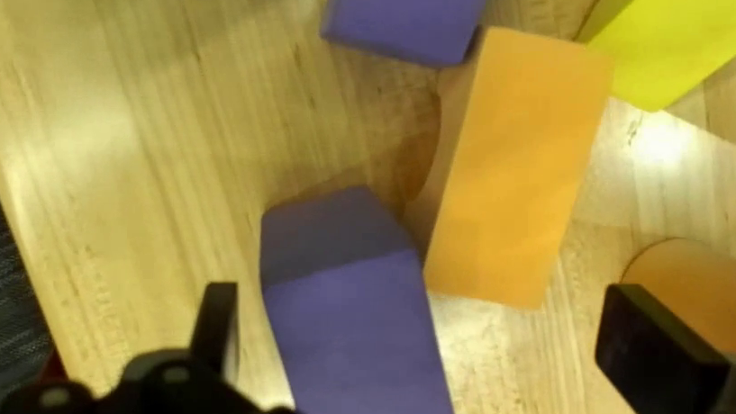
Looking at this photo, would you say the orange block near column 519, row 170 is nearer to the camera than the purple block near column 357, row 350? No.
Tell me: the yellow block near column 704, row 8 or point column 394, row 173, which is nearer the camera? yellow block near column 704, row 8
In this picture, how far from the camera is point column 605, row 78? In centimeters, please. 19.2
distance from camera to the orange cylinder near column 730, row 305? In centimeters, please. 20.7
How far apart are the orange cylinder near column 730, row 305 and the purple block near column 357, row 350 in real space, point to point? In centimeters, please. 11.9
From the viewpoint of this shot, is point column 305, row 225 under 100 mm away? No.
